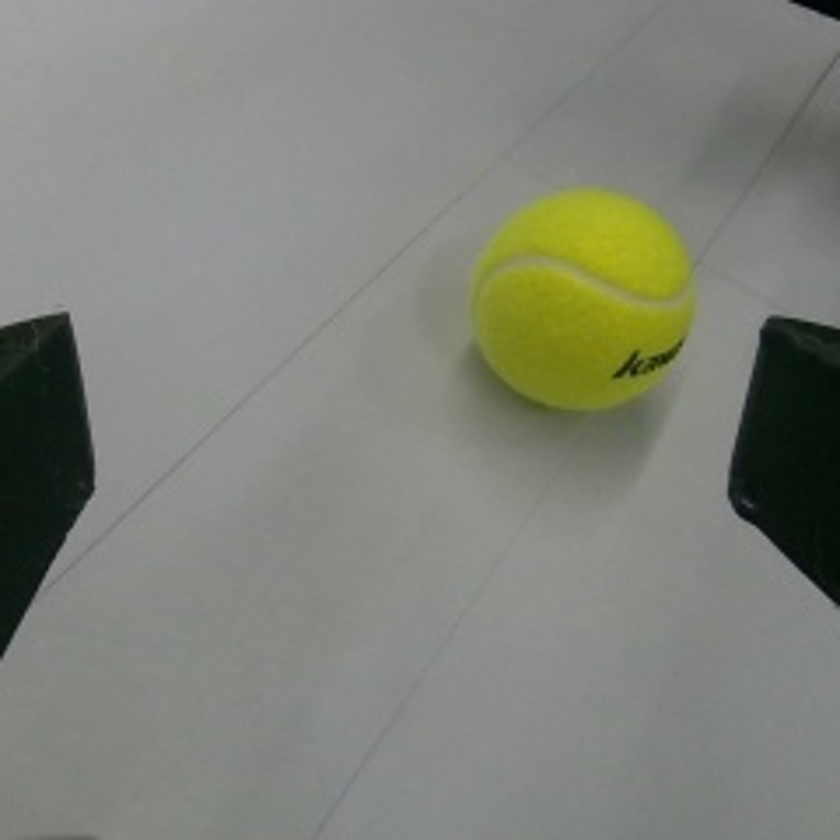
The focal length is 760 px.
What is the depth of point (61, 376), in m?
0.090
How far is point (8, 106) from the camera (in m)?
0.302
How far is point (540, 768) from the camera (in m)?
0.189
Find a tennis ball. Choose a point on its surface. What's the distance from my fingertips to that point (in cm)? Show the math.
Where the fingertips would meet: pixel (397, 387), depth ~ 10.8 cm
Tennis ball: pixel (582, 292), depth ~ 20.5 cm
Ahead = object depth - fingertip depth = 20.5 - 10.8 = 9.7 cm
Right of the fingertips ~ 5.4 cm
Down from the fingertips ~ -3.0 cm
Straight-line distance = sqrt(ahead**2 + right**2 + down**2) = sqrt(9.7**2 + 5.4**2 + (-3.0)**2) = 11.5 cm
